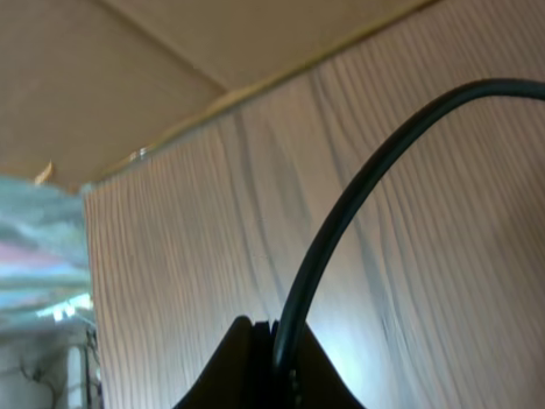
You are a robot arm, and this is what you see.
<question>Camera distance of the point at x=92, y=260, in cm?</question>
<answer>approximately 36.4 cm</answer>
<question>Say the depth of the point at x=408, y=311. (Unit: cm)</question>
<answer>approximately 22.6 cm</answer>
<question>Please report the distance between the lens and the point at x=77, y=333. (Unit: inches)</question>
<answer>approximately 56.7 in</answer>
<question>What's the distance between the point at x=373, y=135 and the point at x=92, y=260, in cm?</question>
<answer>approximately 28.4 cm</answer>
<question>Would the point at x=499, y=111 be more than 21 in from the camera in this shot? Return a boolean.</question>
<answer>false</answer>
